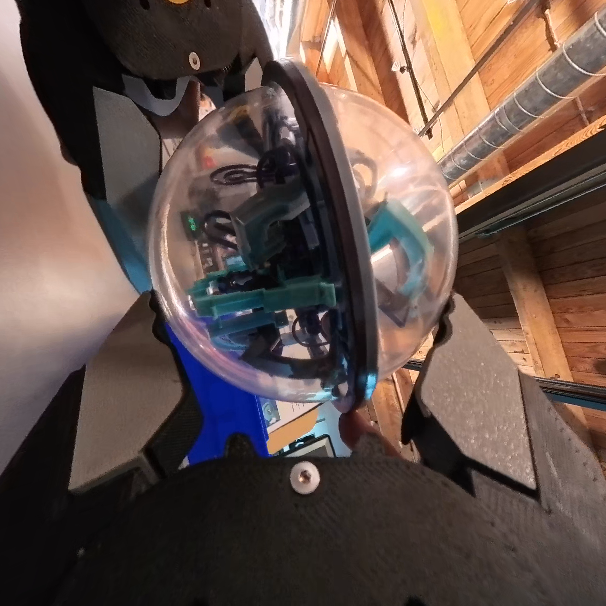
The camera is separated from point (217, 543) by 0.04 m.
Point (567, 133) has a depth from the camera of 1.90 m.
The offset in depth of point (334, 20) relative to point (553, 304) is 1.56 m.
A string stretched from point (334, 20) to point (179, 193) would measure 5.60 m.
Weighing point (179, 193) against point (241, 85) for camera distance, the nearer is point (179, 193).
